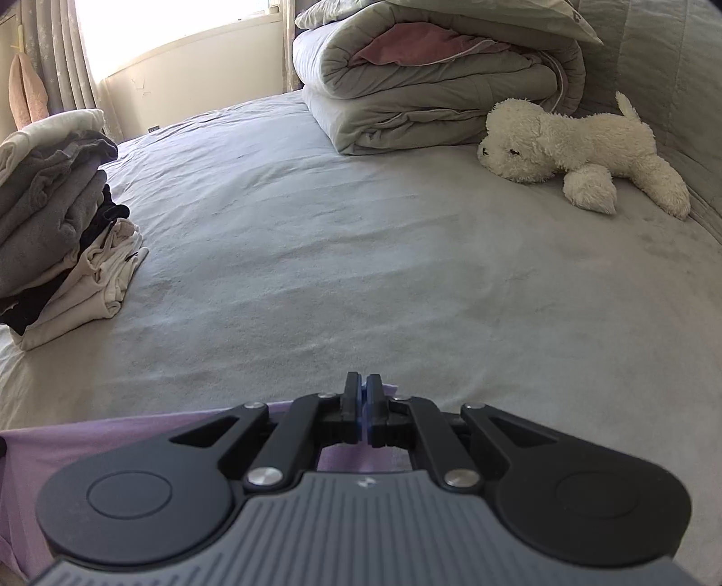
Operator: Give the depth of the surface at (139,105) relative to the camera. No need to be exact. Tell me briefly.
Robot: Estimated at 160 centimetres.
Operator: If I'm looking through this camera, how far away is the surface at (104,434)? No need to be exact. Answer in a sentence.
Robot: Its depth is about 14 centimetres.
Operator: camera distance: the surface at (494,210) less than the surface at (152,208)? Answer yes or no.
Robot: Yes
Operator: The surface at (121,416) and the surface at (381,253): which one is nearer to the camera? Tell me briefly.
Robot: The surface at (121,416), it seems.
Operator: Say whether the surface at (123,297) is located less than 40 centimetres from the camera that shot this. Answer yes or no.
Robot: Yes
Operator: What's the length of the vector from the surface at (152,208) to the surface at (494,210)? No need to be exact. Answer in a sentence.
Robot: It's about 47 centimetres.
